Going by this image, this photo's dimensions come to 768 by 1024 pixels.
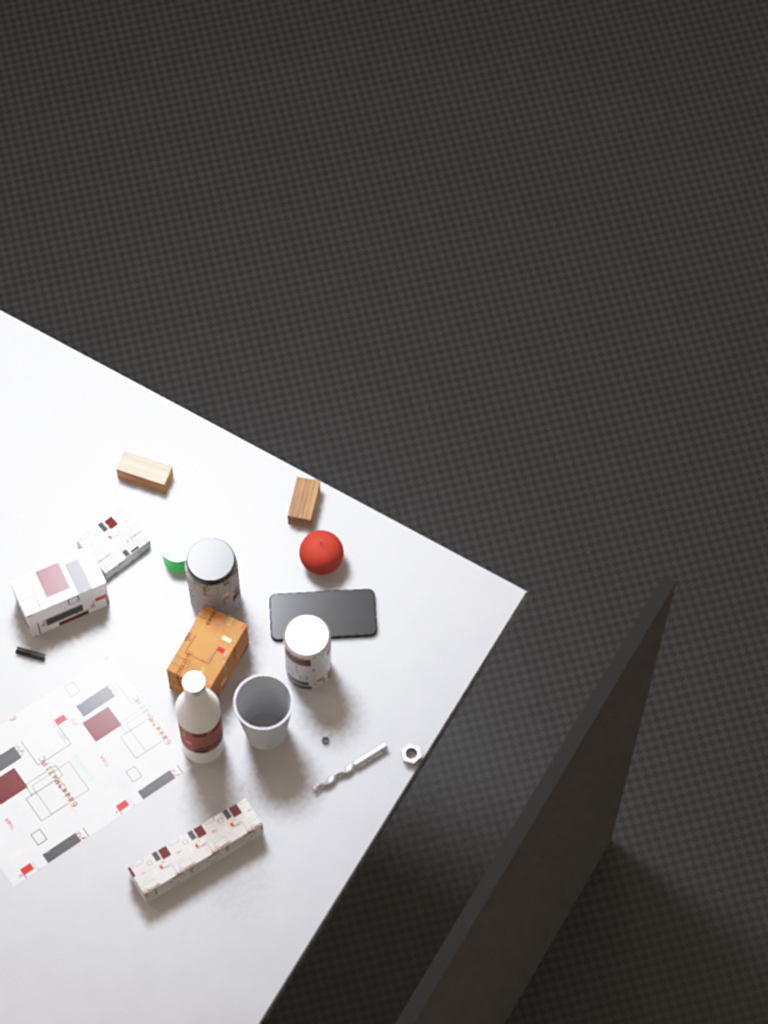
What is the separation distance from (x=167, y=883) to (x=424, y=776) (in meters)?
1.036

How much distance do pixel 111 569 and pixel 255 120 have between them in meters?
1.581

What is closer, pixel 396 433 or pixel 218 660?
pixel 218 660

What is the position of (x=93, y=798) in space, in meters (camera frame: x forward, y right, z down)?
(3.800, -0.404, 0.398)

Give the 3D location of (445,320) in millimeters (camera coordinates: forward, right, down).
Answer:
(5073, 114, -355)

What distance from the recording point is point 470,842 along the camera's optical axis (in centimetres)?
463.5

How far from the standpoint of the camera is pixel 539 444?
496.3 cm

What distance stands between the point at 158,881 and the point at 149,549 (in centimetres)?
51.7

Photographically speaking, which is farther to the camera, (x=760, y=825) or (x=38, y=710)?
(x=760, y=825)

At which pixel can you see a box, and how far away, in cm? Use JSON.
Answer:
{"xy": [60, 591], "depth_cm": 385.1}

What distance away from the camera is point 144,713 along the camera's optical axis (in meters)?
3.855

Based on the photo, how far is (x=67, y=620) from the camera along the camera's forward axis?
390.8 centimetres

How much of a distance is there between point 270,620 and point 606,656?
3.406 feet

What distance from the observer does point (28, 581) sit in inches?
151.87

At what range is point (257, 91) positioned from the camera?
5.289 m

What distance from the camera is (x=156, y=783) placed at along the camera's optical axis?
381.0 cm

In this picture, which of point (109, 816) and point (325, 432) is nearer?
point (109, 816)

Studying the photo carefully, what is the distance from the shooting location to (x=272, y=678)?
376.5cm
